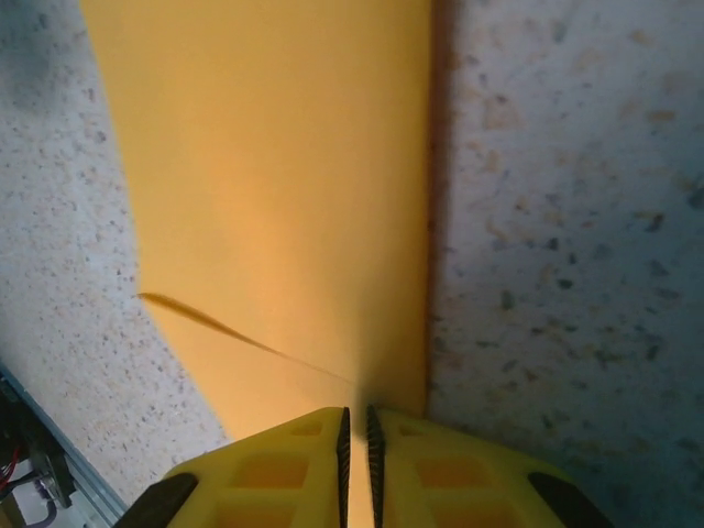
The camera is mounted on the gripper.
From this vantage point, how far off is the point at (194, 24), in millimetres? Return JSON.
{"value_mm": 86}
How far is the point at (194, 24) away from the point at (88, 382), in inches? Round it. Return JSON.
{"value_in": 8}
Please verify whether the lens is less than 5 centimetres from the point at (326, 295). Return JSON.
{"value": false}
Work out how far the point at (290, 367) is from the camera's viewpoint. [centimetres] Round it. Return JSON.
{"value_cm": 10}
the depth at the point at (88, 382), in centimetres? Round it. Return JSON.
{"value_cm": 22}
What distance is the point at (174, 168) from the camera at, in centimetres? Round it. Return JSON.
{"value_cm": 11}
